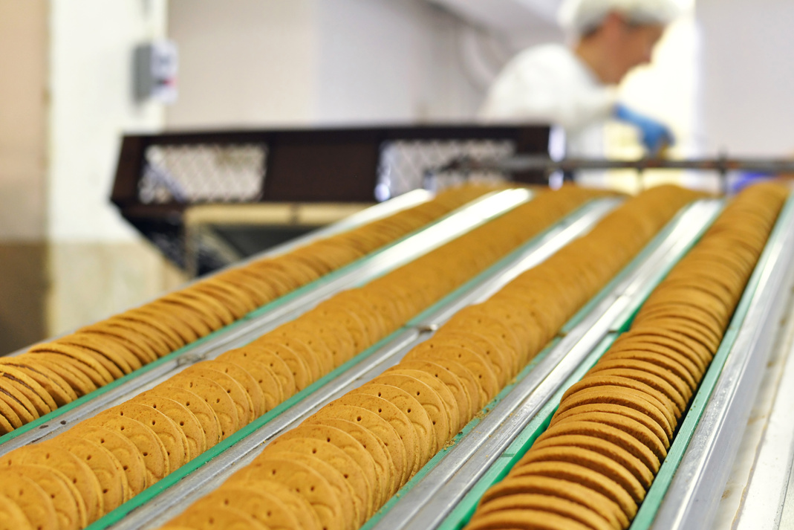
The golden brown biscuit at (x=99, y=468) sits 62 cm from the camera.
